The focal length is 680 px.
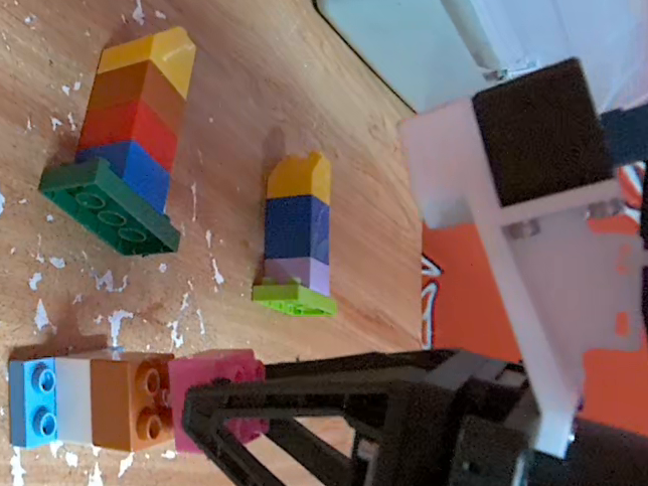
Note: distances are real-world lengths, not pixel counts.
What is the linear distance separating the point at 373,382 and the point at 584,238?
63 millimetres

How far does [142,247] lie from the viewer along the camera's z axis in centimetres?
30.6

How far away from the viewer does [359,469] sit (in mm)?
217

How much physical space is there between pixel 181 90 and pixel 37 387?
14.6 cm

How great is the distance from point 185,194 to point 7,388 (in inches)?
6.29

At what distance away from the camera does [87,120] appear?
293mm

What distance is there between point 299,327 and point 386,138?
0.896 ft

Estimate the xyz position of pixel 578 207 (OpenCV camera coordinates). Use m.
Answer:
(0.058, -0.008, 0.203)

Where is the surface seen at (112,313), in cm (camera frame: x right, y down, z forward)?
(-9.7, 3.1, 30.3)

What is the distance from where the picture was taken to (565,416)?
201mm

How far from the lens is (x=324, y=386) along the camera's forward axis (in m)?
0.226

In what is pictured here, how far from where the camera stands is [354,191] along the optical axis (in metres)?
0.626

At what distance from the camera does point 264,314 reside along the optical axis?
45.2 cm

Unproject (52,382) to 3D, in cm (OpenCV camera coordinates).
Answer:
(-10.3, 5.1, 24.4)

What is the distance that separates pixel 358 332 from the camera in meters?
0.620

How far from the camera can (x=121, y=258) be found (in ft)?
1.024

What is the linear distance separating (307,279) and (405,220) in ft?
1.099
